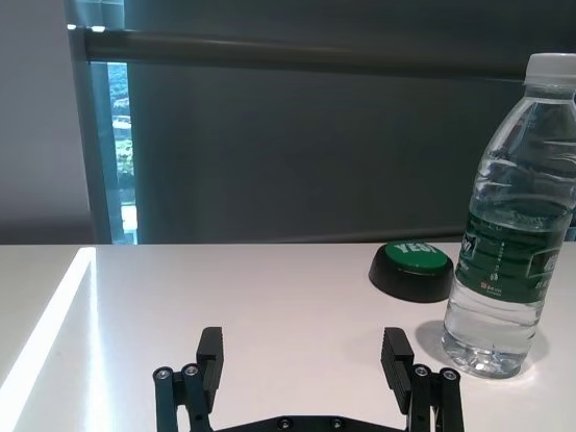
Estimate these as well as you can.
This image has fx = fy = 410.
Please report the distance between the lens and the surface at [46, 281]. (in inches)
15.7 inches.
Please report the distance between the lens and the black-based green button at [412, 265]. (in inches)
15.9 inches.
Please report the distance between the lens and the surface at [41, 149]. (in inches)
19.0 inches.
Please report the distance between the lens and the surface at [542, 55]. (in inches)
9.8 inches.
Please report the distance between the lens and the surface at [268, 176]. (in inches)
38.9 inches.
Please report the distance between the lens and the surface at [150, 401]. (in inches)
10.5 inches.
